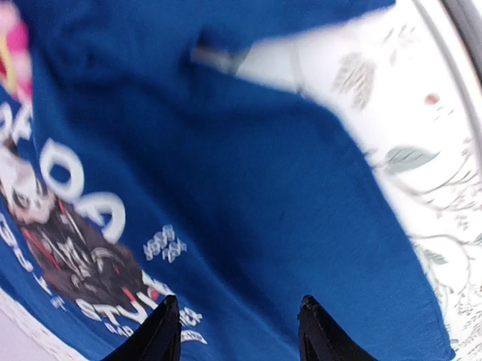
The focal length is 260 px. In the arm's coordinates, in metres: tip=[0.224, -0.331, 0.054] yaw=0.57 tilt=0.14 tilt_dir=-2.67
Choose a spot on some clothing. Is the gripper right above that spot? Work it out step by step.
Clothing: pixel (243, 201)
Going straight down, the gripper lands at: (252, 235)
Error right in the picture ≈ -0.005 m
Error up in the picture ≈ 0.021 m
Picture right, in the arm's axes = (cos(yaw), sin(yaw)) = (cos(0.57), sin(0.57)) = (0.842, 0.540)
Picture up, in the arm's axes = (-sin(yaw), cos(yaw)) = (-0.540, 0.842)
Move = error right * picture right + error up * picture up = -0.005 * (0.842, 0.540) + 0.021 * (-0.540, 0.842) = (-0.016, 0.015) m
New position = tip + move = (0.224, -0.331) + (-0.016, 0.015) = (0.208, -0.316) m
Length of the move = sqrt((-0.016)^2 + 0.015^2) = 0.022 m
Lined up (within 0.02 m)? 0.022 >= 0.02, so no
